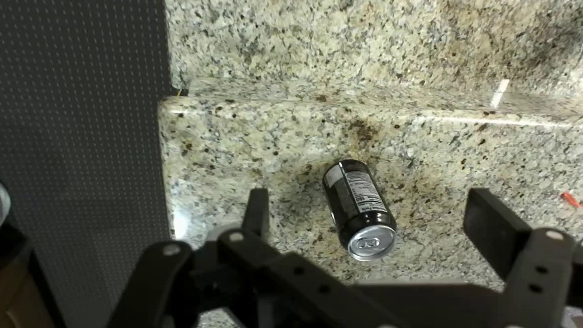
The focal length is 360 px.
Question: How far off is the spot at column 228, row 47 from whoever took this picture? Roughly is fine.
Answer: 48 cm

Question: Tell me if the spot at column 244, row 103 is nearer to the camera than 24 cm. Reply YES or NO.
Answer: NO

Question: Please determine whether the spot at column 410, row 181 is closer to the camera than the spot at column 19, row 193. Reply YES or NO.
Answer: YES

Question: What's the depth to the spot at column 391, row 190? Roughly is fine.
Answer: 52 cm

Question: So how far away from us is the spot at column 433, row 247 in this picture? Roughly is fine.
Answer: 61 cm

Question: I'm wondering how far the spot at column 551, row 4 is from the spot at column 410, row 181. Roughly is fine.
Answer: 32 cm

